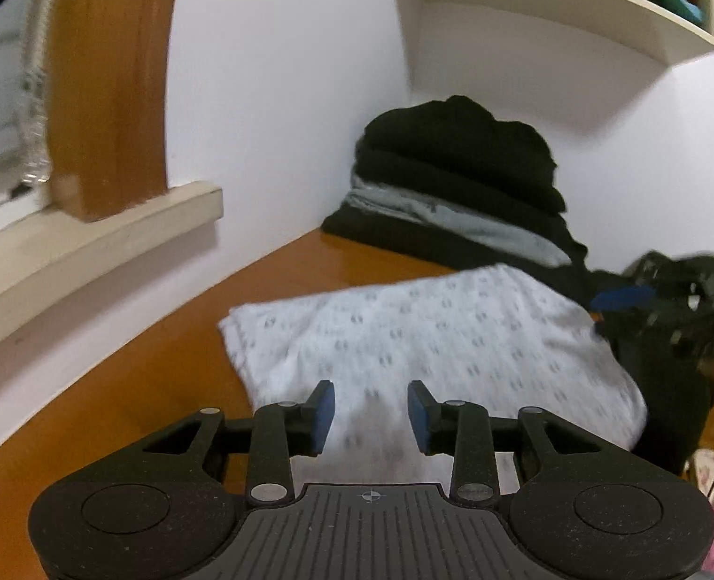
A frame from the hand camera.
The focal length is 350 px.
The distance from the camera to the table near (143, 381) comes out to 23 cm.
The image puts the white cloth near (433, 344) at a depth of 25 cm.
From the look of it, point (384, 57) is 50 cm from the camera.
